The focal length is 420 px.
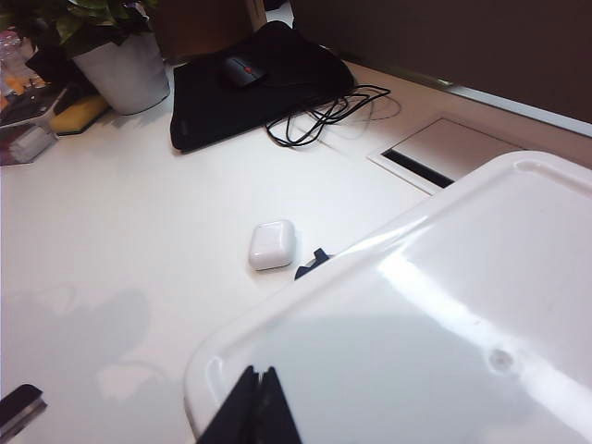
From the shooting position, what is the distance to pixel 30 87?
99.6cm

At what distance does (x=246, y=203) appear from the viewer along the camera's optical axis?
0.497 m

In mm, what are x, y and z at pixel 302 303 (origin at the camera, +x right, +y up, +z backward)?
(1, -30, -150)

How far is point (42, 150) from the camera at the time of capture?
2.650ft

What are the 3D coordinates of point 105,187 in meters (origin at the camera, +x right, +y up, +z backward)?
(-0.290, 0.049, -0.626)

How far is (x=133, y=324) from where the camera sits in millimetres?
399

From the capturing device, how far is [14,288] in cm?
49.8

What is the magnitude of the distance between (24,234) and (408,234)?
0.604 m

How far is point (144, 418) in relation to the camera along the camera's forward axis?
322 mm

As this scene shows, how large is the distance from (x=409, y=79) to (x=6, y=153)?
2.415 ft

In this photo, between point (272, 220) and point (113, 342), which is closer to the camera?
point (113, 342)

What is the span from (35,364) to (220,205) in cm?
24.3

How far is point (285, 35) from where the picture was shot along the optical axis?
82.4 cm

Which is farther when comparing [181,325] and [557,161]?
[181,325]

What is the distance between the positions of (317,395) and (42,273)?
49.3cm

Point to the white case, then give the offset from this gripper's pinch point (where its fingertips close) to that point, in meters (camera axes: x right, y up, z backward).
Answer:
(272, 244), offset (-0.018, 0.014, -0.302)

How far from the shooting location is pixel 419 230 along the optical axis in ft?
0.539

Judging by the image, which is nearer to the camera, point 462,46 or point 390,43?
point 462,46
